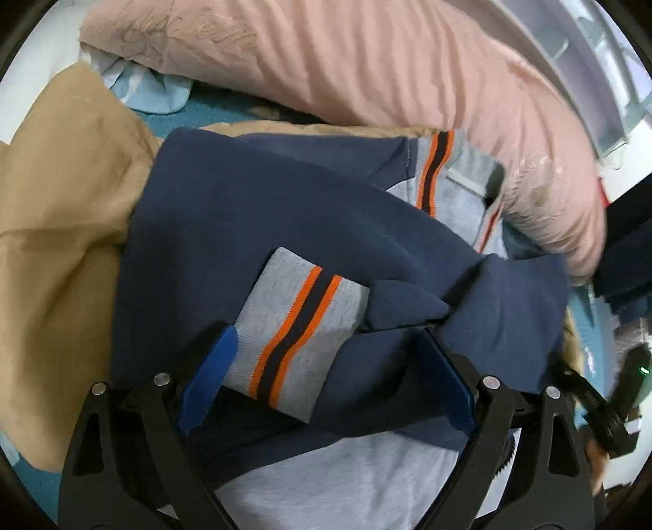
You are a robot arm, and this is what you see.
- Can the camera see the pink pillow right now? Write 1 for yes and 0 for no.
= 1
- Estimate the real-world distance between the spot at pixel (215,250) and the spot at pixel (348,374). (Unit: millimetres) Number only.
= 78
